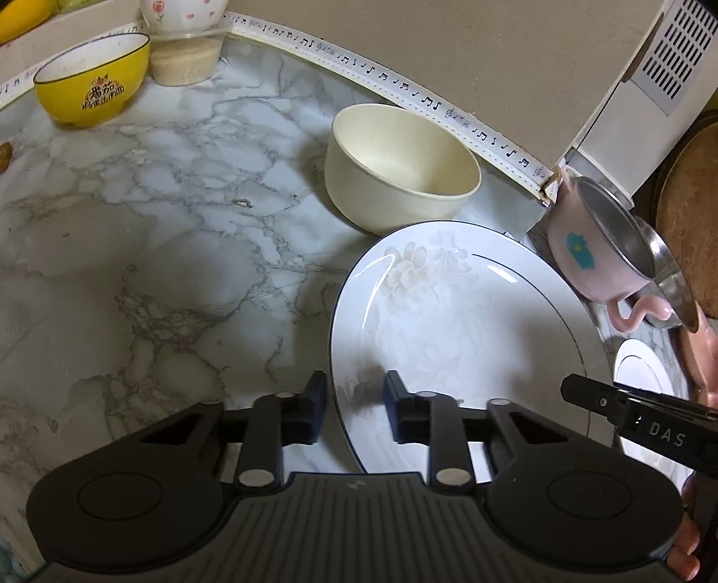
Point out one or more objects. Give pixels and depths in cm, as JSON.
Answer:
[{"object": "marble counter", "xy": [148, 251], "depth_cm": 18.7}]

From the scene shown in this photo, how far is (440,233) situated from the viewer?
0.212 metres

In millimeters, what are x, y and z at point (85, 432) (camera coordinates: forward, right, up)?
(123, -143, -71)

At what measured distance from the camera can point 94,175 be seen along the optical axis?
20.4 cm

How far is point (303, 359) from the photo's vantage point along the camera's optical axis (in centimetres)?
18.1

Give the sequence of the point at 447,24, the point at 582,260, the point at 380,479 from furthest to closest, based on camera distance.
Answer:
the point at 582,260 → the point at 447,24 → the point at 380,479

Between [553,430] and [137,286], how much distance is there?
21.5cm

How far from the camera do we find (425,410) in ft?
0.338

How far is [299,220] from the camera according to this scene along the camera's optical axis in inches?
9.11

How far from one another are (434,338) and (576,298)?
0.117 m

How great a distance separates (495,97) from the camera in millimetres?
225

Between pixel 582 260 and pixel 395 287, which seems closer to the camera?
pixel 395 287

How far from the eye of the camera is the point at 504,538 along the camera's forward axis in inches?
1.62

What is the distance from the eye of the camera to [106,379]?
0.142m

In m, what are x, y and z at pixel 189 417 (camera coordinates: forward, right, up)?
(0.083, -0.047, -0.034)

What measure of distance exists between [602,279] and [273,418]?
0.949 feet

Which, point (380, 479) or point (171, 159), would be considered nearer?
point (380, 479)

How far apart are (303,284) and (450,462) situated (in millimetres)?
156
